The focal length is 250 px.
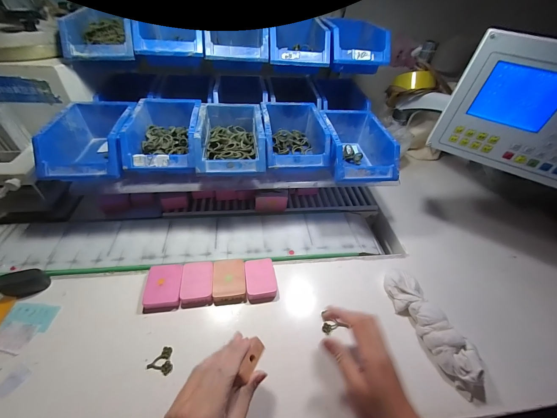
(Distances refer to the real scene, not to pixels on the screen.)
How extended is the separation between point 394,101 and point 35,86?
838 mm

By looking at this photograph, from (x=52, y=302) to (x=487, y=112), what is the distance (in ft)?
2.561

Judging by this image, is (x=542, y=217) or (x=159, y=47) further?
(x=542, y=217)

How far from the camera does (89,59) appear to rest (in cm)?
46.0

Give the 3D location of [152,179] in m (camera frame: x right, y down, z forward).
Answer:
(-0.233, -0.055, 0.462)

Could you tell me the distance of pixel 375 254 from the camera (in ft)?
1.675

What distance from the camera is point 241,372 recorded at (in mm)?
272

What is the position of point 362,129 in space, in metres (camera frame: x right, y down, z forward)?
(0.195, -0.184, 0.577)

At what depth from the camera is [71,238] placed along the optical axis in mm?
476

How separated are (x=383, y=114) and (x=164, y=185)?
26.18 inches

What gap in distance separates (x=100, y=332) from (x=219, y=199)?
32.6 cm

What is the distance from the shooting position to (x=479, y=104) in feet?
1.402

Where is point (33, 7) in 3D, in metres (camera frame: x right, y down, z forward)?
(-0.451, -0.371, 0.460)

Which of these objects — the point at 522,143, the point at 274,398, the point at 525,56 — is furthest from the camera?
the point at 522,143

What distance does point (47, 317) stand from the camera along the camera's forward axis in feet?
1.244

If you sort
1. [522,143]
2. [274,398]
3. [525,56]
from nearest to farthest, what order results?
[274,398], [525,56], [522,143]

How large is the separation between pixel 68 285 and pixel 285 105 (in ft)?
1.763

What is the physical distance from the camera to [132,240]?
1.587ft

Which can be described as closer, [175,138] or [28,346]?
[28,346]

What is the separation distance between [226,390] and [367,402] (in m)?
0.158

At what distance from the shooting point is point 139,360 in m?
0.350

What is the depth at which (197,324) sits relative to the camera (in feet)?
1.270

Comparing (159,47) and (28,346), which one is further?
(159,47)
